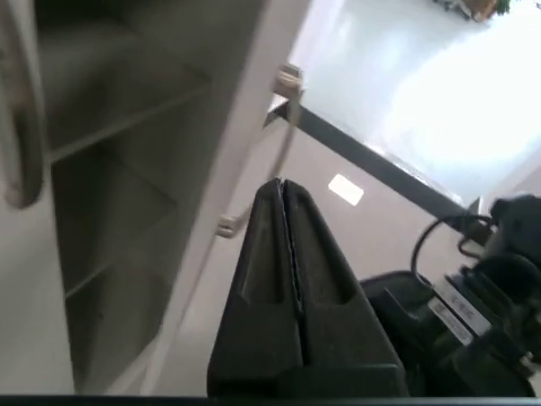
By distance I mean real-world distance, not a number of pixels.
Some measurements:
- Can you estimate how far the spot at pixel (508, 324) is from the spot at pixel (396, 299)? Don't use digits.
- Four inches
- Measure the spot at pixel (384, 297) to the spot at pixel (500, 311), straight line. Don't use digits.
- Four inches
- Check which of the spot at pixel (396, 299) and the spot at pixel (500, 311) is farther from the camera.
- The spot at pixel (396, 299)
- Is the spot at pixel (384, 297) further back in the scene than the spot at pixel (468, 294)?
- Yes
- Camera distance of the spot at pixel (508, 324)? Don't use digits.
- Ten inches
